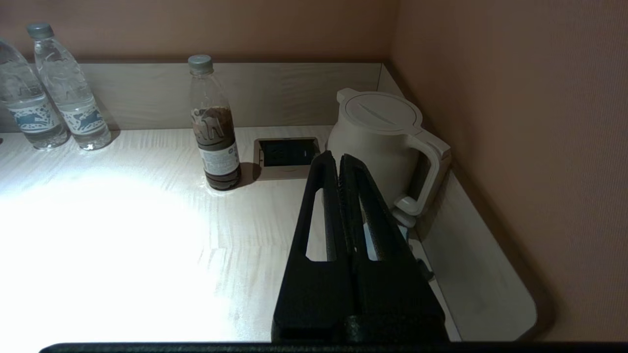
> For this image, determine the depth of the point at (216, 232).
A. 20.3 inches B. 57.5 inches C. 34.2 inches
A.
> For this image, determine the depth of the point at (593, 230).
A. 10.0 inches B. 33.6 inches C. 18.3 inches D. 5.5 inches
A.
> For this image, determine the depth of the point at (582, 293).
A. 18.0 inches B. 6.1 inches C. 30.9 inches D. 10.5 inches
D.
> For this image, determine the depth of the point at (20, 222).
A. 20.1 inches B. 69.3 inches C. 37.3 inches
A.
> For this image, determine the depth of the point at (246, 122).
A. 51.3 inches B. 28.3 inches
B.
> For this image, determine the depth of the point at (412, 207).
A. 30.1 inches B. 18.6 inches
B.
